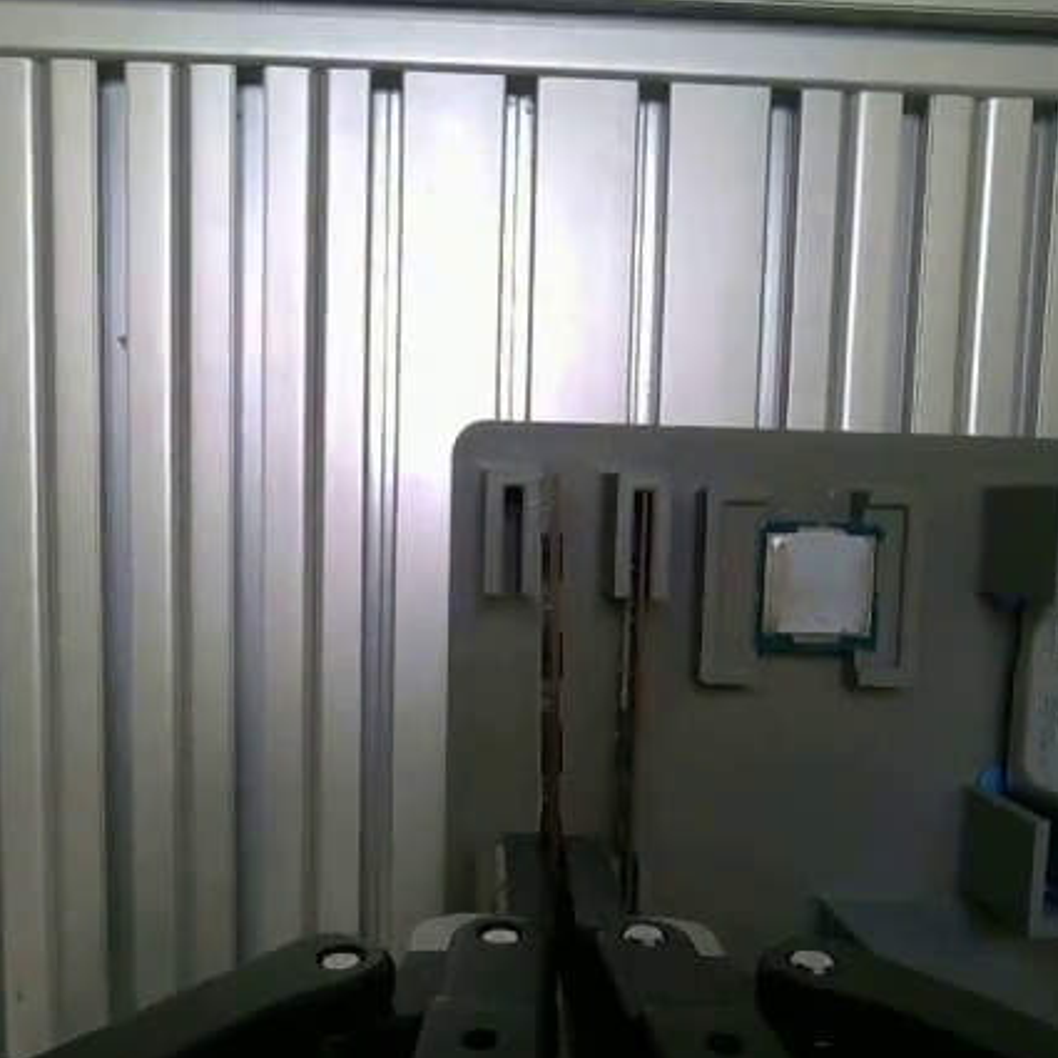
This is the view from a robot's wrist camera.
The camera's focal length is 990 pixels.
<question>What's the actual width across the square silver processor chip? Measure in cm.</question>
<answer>3.2 centimetres</answer>
